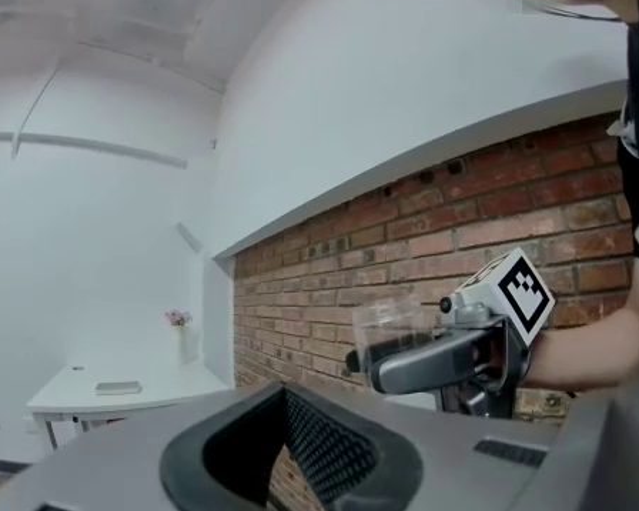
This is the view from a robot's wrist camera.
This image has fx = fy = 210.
point 150,163 distance from viewpoint	1152 millimeters
closest between point 445,210 and point 208,159	point 445,210
point 445,210 ↔ point 404,166 distance	146 millimeters
nearer item, point 347,299 vs point 188,266	point 347,299
point 431,102 range from camera	406 millimeters
distance between point 188,266 and point 150,163	775 millimeters
